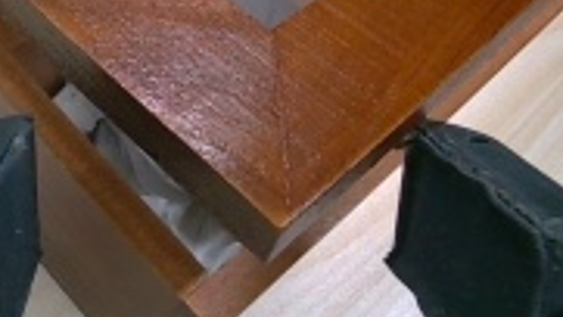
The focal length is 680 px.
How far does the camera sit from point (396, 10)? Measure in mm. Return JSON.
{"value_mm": 100}

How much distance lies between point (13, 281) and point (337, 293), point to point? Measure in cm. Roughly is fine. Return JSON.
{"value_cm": 10}

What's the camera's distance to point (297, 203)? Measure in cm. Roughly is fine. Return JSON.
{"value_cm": 8}

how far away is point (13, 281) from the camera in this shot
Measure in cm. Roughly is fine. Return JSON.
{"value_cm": 8}

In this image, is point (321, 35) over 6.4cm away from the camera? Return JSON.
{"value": true}

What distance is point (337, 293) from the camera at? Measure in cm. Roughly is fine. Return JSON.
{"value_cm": 17}

